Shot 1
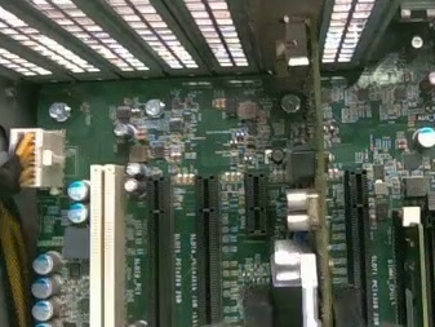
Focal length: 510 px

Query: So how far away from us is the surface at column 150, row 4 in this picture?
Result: 6 inches
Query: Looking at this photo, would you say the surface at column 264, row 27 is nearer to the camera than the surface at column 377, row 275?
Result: yes
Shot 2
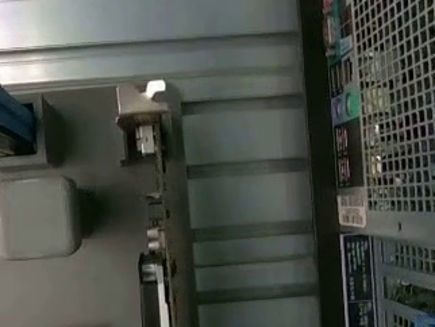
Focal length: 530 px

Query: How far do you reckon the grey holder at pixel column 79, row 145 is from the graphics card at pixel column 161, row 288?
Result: 5 inches
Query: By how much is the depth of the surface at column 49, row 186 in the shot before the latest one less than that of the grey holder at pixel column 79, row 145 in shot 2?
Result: 4 inches
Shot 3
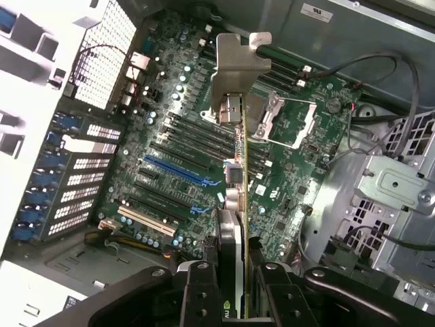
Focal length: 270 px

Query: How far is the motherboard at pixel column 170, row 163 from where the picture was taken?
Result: 15 inches
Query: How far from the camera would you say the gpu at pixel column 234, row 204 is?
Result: 6 inches
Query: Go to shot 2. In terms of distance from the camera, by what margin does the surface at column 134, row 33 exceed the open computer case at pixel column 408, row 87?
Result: 4 inches
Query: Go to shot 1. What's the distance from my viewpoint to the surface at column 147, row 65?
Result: 8 inches
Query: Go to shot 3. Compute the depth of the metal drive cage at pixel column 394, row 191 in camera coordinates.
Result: 12 inches
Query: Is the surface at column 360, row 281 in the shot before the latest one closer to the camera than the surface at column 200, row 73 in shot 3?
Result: yes
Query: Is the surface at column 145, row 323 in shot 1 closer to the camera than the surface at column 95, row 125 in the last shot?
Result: yes
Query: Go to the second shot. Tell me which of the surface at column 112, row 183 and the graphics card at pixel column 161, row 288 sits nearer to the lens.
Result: the graphics card at pixel column 161, row 288
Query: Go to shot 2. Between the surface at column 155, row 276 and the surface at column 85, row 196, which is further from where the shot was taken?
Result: the surface at column 85, row 196
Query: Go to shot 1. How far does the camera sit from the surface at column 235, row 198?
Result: 9 inches
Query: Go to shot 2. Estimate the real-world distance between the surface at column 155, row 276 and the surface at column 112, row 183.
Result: 4 inches
